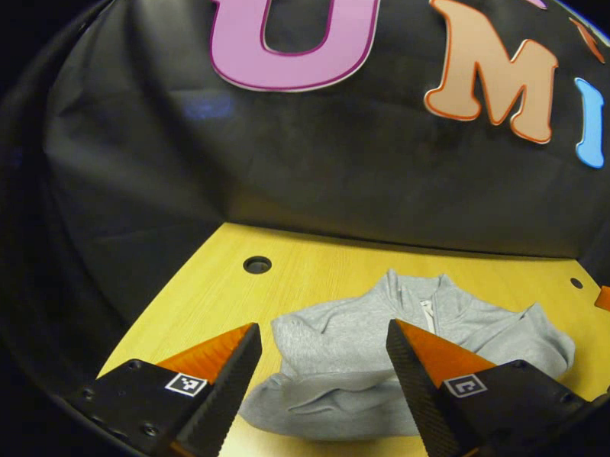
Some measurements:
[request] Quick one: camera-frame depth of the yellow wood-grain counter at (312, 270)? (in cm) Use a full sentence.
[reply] The yellow wood-grain counter at (312, 270) is at a depth of 44.0 centimetres.
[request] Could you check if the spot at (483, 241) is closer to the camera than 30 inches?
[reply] yes
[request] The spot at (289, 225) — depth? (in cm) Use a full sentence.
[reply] The distance between the lens and the spot at (289, 225) is 49.0 centimetres.
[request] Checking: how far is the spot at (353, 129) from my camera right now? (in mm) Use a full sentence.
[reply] Looking through the camera, the spot at (353, 129) is about 342 millimetres away.
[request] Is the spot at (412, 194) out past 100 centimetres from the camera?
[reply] no
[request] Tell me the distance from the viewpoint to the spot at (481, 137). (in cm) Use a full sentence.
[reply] The spot at (481, 137) lies at roughly 31.3 centimetres from the camera.
